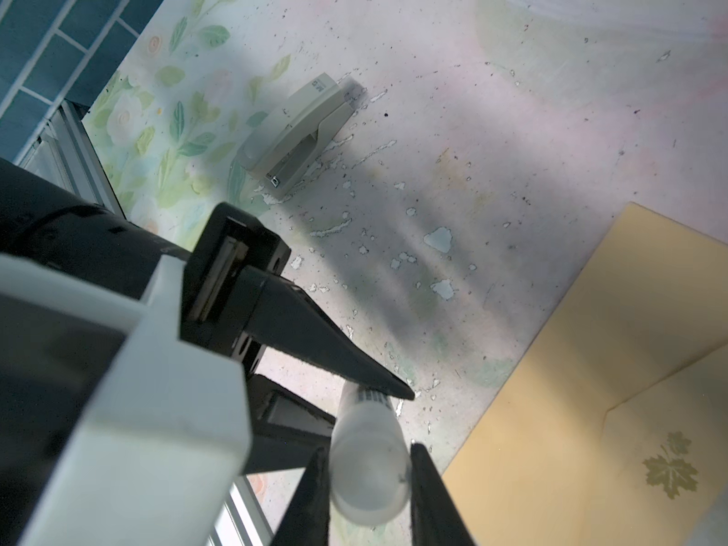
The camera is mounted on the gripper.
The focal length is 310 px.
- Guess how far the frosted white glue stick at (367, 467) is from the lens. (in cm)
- Close to 8.3 cm.
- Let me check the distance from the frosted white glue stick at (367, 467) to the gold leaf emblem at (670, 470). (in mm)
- 196 mm or so.
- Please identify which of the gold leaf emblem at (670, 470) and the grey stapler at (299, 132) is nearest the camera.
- I'd say the gold leaf emblem.
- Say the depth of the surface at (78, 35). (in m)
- 0.439 m, roughly.
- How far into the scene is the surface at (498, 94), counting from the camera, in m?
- I'd say 0.237 m.
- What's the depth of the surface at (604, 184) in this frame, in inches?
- 8.0 in, roughly.
